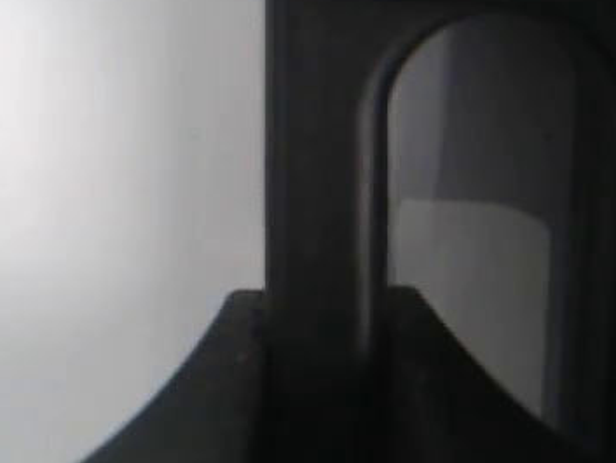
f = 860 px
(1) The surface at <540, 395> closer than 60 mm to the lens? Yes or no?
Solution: no
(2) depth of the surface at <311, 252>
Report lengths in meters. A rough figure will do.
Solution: 0.10 m
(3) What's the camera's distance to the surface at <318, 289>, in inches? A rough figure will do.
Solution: 4 in
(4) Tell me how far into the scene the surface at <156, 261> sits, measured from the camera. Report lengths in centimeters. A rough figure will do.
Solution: 14 cm
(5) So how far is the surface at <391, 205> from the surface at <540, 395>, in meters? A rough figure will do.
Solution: 0.04 m
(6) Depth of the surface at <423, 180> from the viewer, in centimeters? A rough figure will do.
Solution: 13 cm
